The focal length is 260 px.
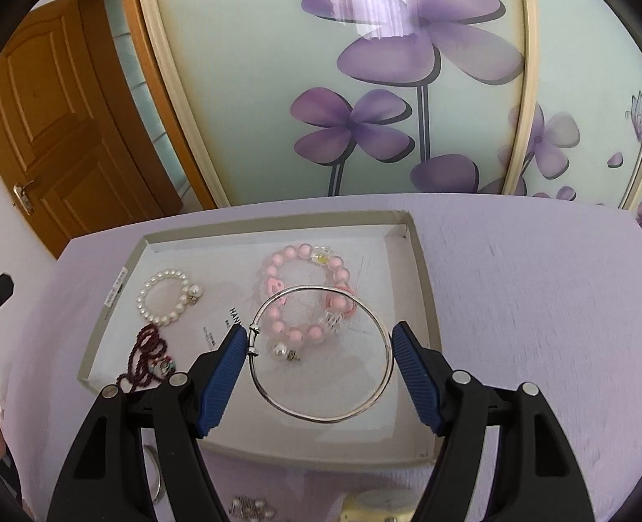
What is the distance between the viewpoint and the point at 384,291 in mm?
190

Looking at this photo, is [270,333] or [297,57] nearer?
[270,333]

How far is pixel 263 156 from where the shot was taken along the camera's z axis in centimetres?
59.2

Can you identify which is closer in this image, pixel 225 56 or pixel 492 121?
pixel 225 56

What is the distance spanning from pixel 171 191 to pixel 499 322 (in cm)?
204.3

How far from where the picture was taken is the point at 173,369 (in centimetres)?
16.8

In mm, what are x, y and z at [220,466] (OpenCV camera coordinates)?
(-67, 136, 120)

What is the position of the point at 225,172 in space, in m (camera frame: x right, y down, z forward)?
(-0.259, -0.239, 0.634)

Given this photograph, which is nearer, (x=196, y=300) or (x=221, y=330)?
(x=221, y=330)

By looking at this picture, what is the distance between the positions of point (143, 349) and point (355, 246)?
0.698 feet

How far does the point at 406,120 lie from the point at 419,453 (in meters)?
0.58

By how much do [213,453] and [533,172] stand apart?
35.83 inches

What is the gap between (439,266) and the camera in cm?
20.0

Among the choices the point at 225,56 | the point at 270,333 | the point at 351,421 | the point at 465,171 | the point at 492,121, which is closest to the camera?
the point at 351,421

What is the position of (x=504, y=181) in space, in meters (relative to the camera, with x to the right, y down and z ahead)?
(0.505, -0.219, 0.549)

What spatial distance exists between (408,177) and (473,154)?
7.27 inches

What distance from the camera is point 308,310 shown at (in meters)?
0.19

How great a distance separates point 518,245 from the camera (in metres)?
0.20

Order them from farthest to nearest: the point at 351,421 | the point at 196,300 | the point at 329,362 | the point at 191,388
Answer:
the point at 196,300 → the point at 329,362 → the point at 351,421 → the point at 191,388

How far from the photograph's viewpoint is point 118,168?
1.10 meters

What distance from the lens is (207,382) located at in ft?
0.24

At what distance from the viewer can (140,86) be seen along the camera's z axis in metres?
1.22

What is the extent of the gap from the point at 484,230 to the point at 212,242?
0.28m
